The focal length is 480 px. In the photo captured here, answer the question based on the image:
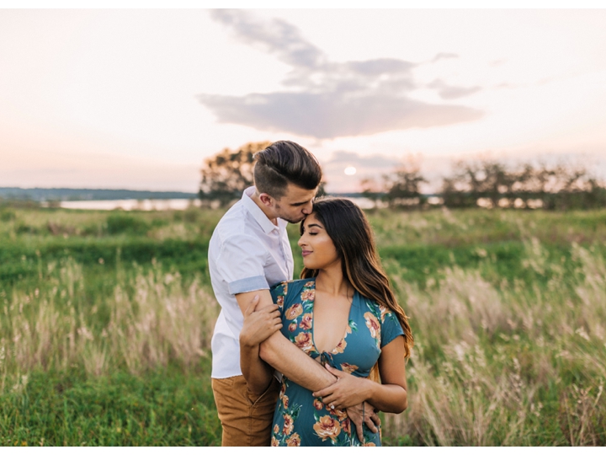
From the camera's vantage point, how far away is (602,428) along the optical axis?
3323mm

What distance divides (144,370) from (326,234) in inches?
123

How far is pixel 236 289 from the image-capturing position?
79.4 inches

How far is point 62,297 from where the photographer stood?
594 cm

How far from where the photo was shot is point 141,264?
9419 mm

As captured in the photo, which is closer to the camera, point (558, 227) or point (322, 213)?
point (322, 213)

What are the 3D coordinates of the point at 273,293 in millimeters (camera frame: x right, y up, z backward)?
(-138, -305, -2212)

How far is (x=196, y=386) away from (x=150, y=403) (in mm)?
417

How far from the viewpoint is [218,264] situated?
211 centimetres

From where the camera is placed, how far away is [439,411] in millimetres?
3370

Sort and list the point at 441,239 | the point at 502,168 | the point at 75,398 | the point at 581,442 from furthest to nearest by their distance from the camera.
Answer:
the point at 502,168, the point at 441,239, the point at 75,398, the point at 581,442

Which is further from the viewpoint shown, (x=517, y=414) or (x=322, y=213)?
(x=517, y=414)

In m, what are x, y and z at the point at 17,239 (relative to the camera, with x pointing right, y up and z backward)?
(-6.46, -0.28, -10.89)

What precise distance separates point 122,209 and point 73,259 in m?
6.73

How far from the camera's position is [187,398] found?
385 cm

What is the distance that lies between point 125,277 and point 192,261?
2179mm

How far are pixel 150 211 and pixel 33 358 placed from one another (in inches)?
484

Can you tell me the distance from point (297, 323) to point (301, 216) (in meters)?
0.48

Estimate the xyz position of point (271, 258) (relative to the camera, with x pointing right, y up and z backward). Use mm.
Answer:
(-146, -142, -2214)

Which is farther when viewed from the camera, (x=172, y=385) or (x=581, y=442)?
(x=172, y=385)

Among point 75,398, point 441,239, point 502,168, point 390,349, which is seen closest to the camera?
point 390,349

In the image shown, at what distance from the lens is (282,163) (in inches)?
85.0

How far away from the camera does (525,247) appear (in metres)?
10.1
